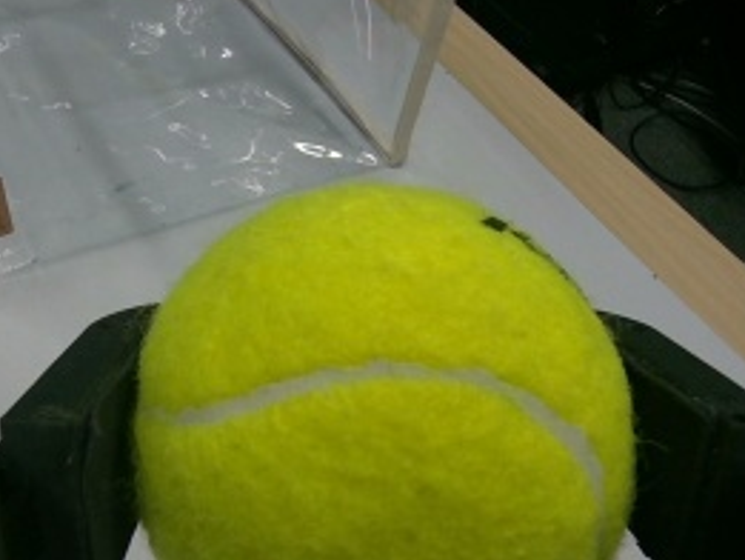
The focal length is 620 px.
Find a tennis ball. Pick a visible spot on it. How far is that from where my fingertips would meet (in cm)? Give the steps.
Where the fingertips would meet: at (361, 346), depth ~ 11.2 cm
Tennis ball: at (383, 432), depth ~ 6.0 cm
Ahead = object depth - fingertip depth = 6.0 - 11.2 = -5.2 cm
Right of the fingertips ~ -0.2 cm
Down from the fingertips ~ 0.5 cm
Straight-line distance = sqrt(ahead**2 + right**2 + down**2) = sqrt((-5.2)**2 + (-0.2)**2 + 0.5**2) = 5.2 cm
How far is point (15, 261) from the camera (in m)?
0.292
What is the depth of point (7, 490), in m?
0.068
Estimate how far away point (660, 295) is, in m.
0.348
